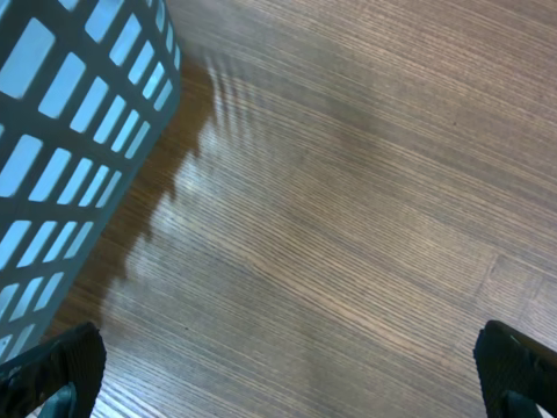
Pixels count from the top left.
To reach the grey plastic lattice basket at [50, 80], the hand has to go left.
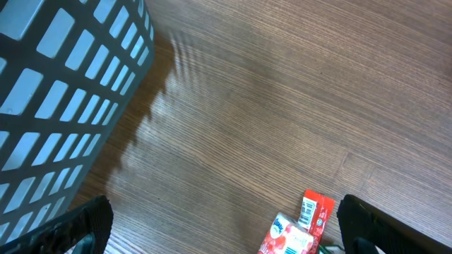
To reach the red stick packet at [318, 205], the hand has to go right.
